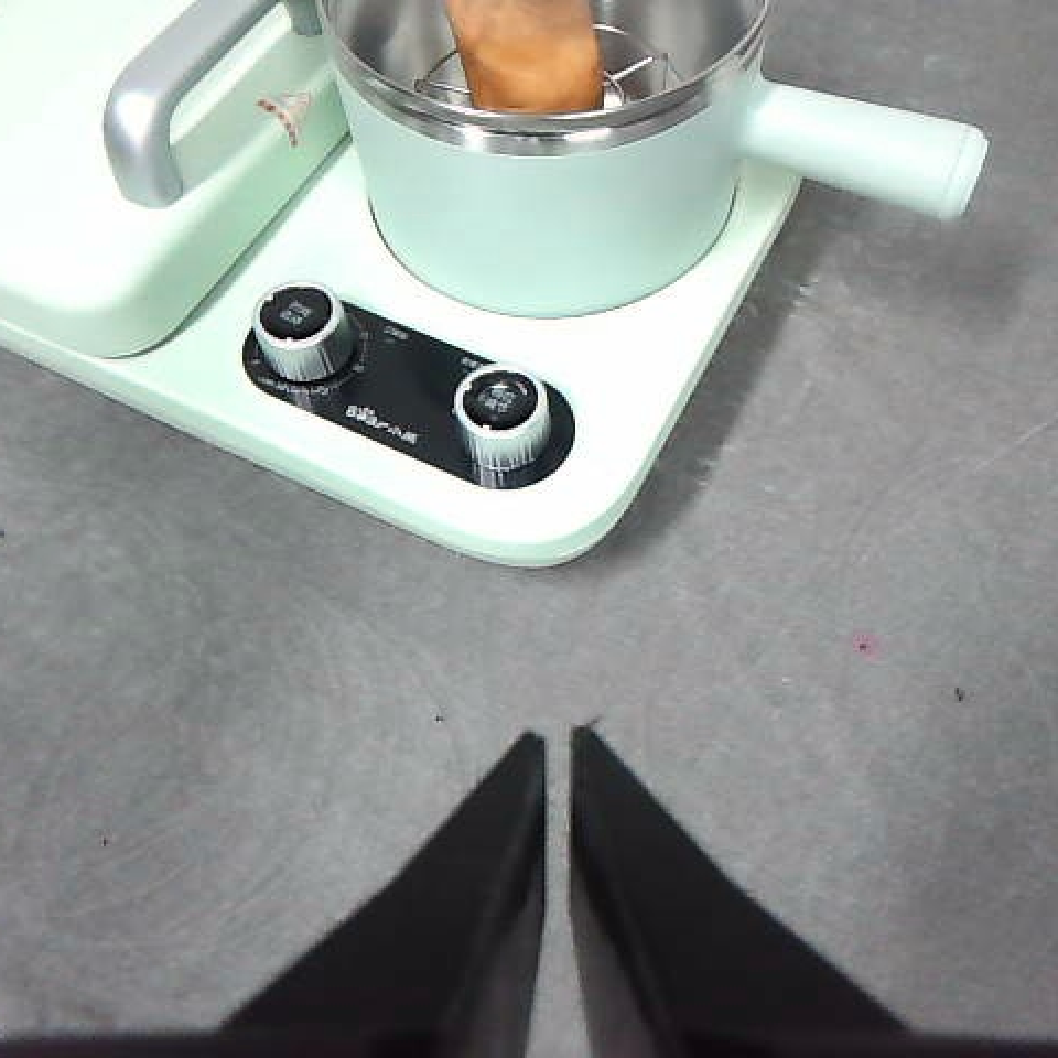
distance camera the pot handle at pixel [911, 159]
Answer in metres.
0.335 metres
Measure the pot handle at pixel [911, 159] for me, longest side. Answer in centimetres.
7.8 centimetres
